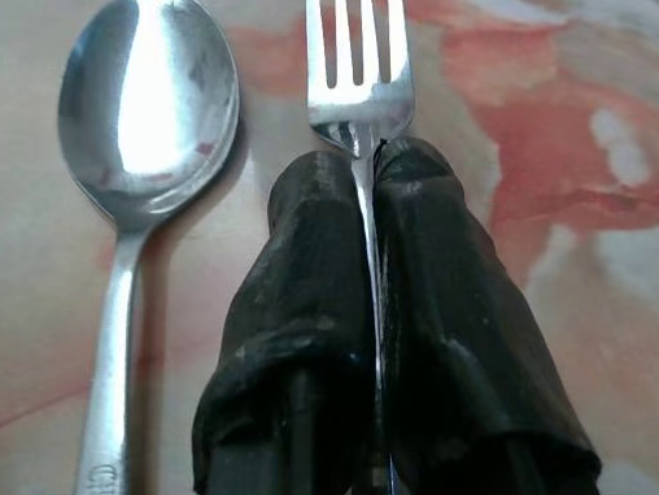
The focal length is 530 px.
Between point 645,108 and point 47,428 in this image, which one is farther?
point 645,108

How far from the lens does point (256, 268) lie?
84mm

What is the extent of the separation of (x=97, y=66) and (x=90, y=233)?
3.7cm

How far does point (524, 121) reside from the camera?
12.9 cm

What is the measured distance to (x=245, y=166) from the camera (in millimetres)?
117

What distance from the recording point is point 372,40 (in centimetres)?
13.6

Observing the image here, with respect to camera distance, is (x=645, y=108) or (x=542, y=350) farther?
(x=645, y=108)

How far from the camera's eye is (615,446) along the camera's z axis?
0.301ft

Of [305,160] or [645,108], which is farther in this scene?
[645,108]

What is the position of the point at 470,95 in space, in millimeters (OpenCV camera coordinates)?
(36, -39, 133)

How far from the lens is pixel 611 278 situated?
0.108 metres

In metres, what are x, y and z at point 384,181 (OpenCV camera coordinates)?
(0.011, -0.013, 0.101)

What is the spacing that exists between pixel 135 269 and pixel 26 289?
2.2cm

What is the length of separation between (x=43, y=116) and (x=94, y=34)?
2.5 centimetres

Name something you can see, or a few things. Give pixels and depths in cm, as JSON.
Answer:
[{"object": "fork", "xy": [362, 109], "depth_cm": 12.3}]

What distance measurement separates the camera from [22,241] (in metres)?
0.108

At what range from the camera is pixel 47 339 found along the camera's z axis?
0.319 ft

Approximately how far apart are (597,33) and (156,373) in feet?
0.489
